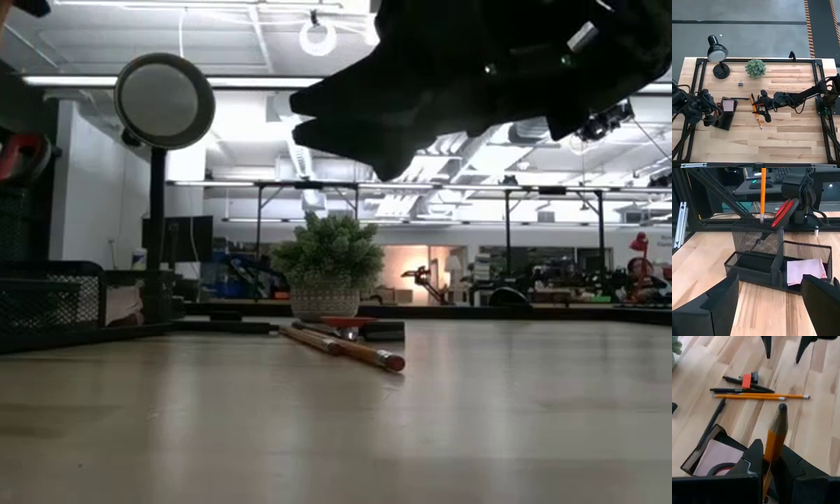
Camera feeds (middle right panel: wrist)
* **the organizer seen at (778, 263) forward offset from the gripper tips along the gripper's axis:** 0.196 m.
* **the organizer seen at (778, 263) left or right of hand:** Right.
